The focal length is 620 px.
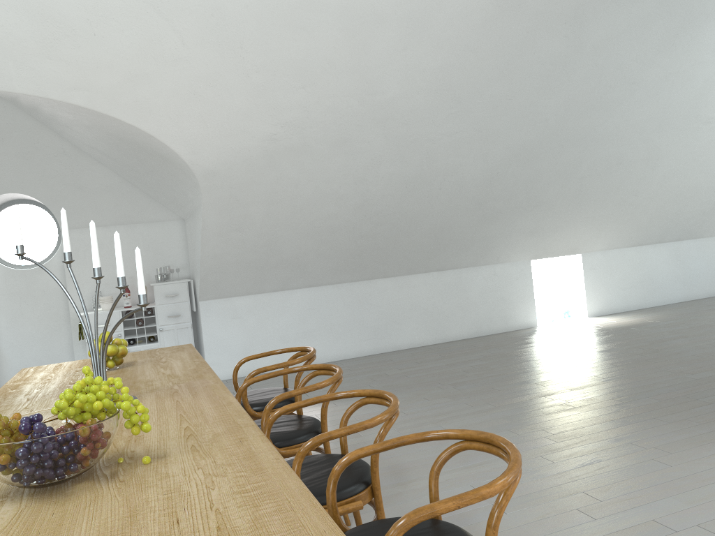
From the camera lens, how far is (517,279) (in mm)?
8275

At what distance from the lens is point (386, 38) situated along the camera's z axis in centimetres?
478

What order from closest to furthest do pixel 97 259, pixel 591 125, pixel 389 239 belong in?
pixel 97 259
pixel 591 125
pixel 389 239

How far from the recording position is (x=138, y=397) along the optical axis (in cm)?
257

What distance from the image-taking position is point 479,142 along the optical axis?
20.0 ft

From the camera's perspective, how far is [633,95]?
621 centimetres

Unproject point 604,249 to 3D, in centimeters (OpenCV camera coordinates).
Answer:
(349, 0, 876)

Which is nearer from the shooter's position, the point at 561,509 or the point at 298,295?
the point at 561,509

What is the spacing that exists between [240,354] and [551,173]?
4.04 metres

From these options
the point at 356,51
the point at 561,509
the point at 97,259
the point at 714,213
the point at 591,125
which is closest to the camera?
the point at 97,259

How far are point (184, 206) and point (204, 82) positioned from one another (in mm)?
2258

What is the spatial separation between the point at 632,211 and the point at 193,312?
5761 mm

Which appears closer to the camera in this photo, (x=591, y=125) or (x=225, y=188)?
(x=225, y=188)

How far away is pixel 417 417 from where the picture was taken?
4.67m

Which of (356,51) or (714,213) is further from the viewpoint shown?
(714,213)

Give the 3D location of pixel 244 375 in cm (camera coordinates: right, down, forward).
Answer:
(-128, 142, 700)

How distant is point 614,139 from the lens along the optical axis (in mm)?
6709

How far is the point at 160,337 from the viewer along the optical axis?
6897mm

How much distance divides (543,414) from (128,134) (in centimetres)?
388

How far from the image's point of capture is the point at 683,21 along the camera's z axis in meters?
5.57

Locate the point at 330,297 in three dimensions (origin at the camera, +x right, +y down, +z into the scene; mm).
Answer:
(-321, 575, 7381)

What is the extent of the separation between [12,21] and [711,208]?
28.4 ft

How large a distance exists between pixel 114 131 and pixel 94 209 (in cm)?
220
